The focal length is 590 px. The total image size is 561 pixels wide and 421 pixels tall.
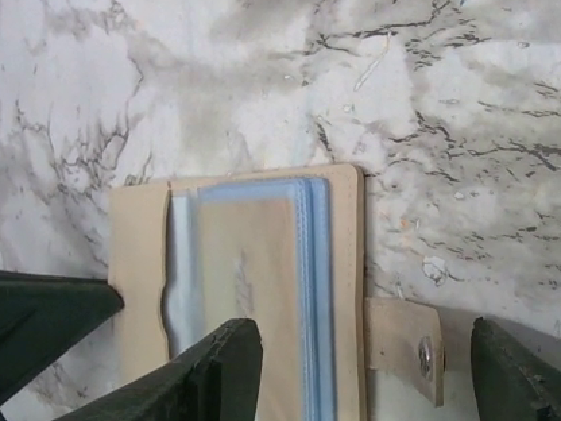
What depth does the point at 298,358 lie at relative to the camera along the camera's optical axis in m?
0.187

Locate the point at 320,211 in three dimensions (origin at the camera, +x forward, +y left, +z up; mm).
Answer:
(181, -13, 0)

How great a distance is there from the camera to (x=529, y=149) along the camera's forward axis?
135mm

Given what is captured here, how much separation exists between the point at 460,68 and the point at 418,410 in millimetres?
95

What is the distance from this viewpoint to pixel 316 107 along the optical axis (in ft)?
0.633

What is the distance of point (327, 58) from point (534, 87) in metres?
0.073

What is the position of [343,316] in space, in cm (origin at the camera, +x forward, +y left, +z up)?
(17.7, -1.9, -3.2)

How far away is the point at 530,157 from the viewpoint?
134 mm

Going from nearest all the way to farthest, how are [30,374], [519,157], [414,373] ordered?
[519,157]
[414,373]
[30,374]

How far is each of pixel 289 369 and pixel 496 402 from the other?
0.094 m

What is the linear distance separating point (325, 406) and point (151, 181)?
5.42 inches

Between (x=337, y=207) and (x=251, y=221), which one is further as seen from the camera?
(x=251, y=221)

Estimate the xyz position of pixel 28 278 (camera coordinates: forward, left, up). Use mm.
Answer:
(285, 112, -32)

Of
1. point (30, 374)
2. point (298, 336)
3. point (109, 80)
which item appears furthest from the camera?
point (109, 80)

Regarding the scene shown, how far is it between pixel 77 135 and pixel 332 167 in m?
0.194

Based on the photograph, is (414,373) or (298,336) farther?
(298,336)

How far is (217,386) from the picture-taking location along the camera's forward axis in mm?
112

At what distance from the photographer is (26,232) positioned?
0.395m

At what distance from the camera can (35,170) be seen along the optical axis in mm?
381

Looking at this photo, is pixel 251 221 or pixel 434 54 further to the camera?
pixel 251 221

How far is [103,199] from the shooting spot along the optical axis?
0.312 meters

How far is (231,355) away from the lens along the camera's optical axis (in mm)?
122

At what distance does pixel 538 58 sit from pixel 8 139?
1.195 ft
